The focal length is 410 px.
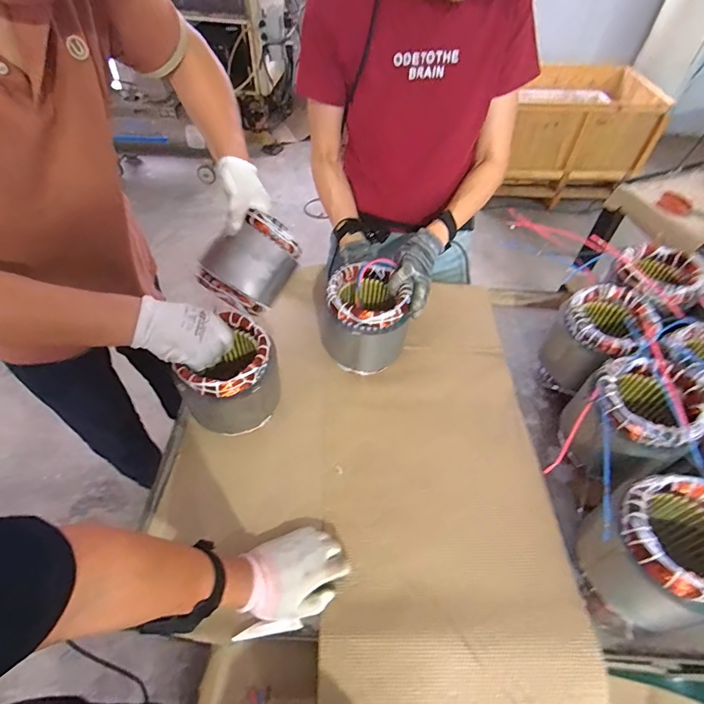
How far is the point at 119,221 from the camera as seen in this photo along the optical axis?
63.4 centimetres

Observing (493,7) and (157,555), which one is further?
(493,7)

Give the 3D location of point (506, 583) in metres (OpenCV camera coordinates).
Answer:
(0.214, 0.320, 0.572)

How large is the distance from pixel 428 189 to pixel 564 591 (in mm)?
728

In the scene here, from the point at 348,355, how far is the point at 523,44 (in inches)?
24.56

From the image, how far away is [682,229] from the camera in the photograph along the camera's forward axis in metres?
1.127

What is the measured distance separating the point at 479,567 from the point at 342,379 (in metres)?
0.377

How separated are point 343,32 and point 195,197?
2.210 metres

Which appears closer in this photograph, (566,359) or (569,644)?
(569,644)

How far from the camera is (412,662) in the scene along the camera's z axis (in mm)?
513

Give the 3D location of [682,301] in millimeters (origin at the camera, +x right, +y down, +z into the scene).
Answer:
(605, -92, 756)

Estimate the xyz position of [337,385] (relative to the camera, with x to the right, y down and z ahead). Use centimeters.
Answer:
(-2.7, 6.3, 77.3)

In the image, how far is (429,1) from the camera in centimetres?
66.1

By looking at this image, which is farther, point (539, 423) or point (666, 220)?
point (666, 220)

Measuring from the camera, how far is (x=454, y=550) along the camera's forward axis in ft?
1.977

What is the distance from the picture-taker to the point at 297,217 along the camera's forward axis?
260.5cm

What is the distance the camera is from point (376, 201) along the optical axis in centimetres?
85.9

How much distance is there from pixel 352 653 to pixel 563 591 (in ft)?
0.963

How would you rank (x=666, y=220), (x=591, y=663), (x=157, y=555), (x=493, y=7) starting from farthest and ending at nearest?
(x=666, y=220) > (x=493, y=7) > (x=591, y=663) > (x=157, y=555)

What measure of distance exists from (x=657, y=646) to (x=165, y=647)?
122.9cm

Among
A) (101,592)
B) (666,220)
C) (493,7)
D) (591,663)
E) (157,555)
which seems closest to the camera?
(101,592)

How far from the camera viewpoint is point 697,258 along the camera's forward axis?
107.5 centimetres

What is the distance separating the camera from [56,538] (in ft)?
0.952
